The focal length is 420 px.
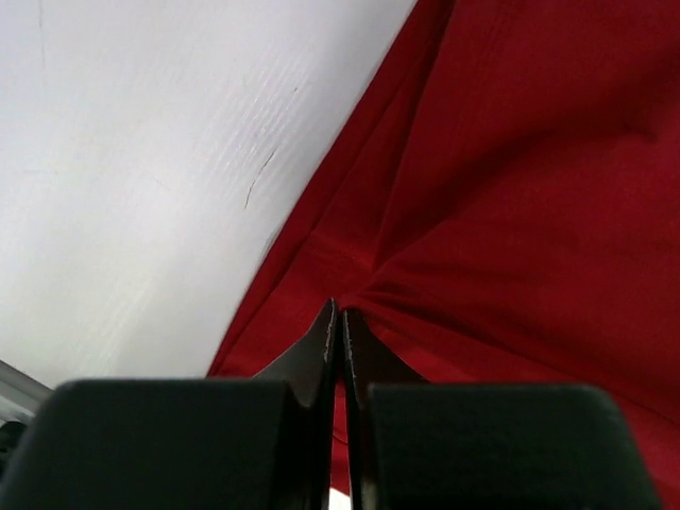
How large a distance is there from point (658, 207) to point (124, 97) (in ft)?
0.810

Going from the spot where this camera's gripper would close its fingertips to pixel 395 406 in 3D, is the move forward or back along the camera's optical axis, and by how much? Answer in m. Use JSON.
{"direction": "back", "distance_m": 0.116}

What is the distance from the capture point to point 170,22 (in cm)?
17.9

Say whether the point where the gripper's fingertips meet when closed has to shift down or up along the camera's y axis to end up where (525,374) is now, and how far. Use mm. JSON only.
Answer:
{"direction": "down", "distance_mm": 43}

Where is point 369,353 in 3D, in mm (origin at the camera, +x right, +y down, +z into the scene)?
(6, 22, 96)

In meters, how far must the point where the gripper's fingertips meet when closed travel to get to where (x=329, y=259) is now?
0.058

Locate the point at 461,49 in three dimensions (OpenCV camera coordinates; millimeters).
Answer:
(49, -86, 170)

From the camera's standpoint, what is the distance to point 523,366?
0.706 feet

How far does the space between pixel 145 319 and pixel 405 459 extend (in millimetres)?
230

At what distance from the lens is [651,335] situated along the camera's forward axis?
0.205 meters

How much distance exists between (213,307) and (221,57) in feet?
0.403

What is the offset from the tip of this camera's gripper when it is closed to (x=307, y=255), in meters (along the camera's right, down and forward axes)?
(-0.016, -0.019, 0.056)

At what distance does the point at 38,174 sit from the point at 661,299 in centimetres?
31.3

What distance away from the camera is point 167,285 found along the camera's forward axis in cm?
22.0

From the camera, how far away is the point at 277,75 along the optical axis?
0.182 m

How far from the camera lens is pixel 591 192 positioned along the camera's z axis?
0.184 m

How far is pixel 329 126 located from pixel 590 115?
0.366ft

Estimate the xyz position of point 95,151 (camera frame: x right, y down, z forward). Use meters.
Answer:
(-0.121, -0.052, 0.200)

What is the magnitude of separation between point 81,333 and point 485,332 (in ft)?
0.735

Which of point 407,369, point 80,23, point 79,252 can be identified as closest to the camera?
point 407,369

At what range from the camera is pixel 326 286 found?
0.210 meters

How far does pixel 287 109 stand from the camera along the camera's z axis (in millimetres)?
186

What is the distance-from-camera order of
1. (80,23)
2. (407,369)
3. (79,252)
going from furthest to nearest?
(79,252) → (80,23) → (407,369)

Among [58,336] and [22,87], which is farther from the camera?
[58,336]

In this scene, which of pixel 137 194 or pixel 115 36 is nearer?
pixel 115 36

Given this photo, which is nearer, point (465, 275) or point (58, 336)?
point (465, 275)

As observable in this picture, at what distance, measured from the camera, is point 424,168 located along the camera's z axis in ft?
0.613
